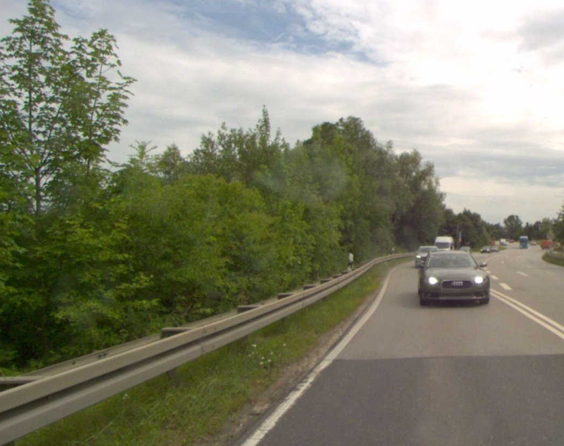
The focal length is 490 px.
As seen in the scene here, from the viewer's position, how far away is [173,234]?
7719mm

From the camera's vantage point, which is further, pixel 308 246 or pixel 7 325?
pixel 308 246

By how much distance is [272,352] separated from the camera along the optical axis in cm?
758

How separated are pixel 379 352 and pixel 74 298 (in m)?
4.28

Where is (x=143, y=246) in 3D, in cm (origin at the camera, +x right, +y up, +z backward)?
(-173, -34, -768)

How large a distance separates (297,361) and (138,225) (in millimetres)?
2845

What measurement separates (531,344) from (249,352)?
4435 mm

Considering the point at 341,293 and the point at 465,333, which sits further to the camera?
the point at 341,293

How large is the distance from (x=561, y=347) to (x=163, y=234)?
6097mm

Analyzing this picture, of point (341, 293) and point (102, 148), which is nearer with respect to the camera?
point (102, 148)

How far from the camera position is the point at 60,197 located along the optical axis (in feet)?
24.0

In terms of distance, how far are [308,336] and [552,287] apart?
12371 mm

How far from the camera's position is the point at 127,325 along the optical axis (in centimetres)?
743

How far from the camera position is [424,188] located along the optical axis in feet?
197

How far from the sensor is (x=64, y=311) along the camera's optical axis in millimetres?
7231

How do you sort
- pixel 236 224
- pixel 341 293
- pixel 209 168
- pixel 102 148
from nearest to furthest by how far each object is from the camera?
1. pixel 102 148
2. pixel 236 224
3. pixel 341 293
4. pixel 209 168

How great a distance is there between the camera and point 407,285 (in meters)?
20.3

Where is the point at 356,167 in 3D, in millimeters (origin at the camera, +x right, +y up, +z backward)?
(4811, 3456, -31145)

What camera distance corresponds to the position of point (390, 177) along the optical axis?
49.1 m

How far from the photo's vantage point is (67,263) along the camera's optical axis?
6.83 metres

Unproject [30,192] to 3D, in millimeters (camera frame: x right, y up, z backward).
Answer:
(-3048, 358, -7829)

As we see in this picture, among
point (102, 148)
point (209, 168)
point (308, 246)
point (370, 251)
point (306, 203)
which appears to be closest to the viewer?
point (102, 148)

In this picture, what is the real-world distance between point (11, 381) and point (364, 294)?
9.74 meters
